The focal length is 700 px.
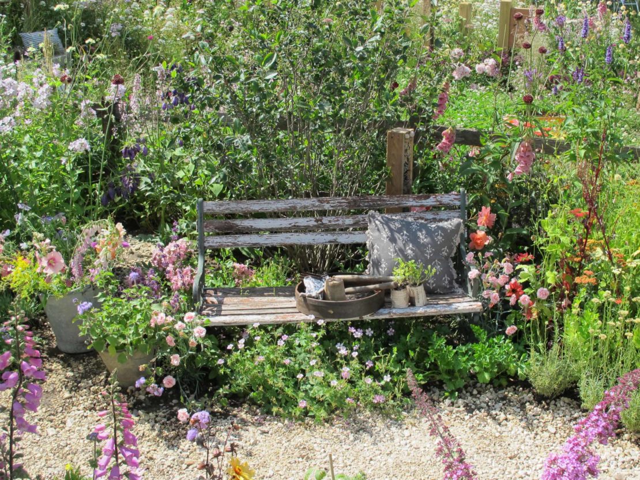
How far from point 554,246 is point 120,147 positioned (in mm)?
3274

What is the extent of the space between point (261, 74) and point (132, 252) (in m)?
1.67

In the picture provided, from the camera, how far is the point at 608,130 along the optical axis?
4.34 metres

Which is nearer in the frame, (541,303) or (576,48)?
(541,303)

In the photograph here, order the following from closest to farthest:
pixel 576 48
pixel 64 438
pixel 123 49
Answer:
1. pixel 64 438
2. pixel 576 48
3. pixel 123 49

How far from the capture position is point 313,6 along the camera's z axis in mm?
4043

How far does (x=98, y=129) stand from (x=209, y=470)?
3686 mm

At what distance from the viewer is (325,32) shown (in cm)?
427

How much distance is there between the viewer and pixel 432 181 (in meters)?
4.72

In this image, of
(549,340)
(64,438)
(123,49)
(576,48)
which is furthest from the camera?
(123,49)

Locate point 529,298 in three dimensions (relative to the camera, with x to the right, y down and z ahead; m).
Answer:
(1.14, 0.32, 3.79)

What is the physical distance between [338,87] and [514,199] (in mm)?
1388

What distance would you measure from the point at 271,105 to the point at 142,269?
4.27 ft

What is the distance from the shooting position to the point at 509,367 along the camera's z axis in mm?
3711

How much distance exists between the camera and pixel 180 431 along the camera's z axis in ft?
11.3

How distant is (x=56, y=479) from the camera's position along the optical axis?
8.16 feet

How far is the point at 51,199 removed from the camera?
4.73m

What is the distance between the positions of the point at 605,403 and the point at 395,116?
2.73 metres

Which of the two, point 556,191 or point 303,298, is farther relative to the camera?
point 556,191

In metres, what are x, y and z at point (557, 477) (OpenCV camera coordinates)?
(0.64, 0.64, 1.87)

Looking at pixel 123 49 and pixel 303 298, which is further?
pixel 123 49

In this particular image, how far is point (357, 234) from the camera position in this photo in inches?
170

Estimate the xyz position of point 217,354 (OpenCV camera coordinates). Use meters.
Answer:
(-0.56, 0.62, 3.80)
